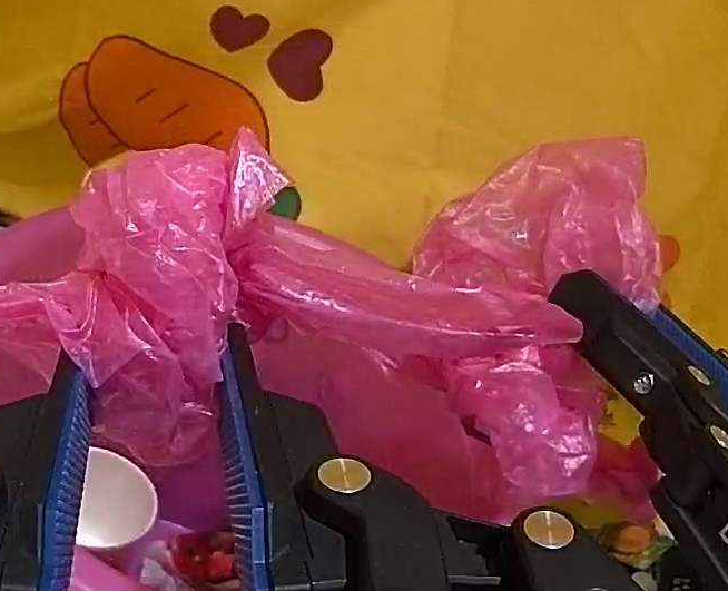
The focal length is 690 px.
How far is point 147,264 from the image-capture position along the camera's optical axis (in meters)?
0.113

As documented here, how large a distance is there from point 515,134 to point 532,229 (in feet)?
0.786

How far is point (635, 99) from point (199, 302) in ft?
1.136

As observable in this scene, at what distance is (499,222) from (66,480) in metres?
0.141

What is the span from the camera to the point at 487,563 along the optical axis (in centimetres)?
8.4

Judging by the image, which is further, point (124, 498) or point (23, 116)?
point (23, 116)

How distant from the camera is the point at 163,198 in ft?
0.387

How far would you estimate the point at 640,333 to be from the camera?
16.0cm

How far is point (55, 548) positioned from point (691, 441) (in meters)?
0.117

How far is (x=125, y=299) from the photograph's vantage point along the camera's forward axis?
0.370 feet

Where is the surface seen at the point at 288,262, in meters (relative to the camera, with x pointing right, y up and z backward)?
(-0.015, 0.007, -0.136)

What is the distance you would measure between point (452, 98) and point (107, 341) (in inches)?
13.51

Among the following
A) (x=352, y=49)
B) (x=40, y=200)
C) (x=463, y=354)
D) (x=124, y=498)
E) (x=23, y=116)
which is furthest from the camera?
(x=40, y=200)

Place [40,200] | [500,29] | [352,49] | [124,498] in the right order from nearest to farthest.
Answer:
[124,498]
[500,29]
[352,49]
[40,200]

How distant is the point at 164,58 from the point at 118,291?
0.342m

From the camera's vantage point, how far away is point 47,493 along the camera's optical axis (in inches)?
3.01

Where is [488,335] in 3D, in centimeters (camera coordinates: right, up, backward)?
(3.0, -1.0, -15.8)

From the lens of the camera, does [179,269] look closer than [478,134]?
Yes

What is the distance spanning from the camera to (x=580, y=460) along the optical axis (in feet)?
0.528

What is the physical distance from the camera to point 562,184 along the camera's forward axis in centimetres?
18.6

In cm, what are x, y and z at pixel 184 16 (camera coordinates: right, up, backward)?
(-10.8, 17.5, -38.8)

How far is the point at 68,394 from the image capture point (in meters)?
0.097

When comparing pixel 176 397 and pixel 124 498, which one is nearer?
pixel 176 397
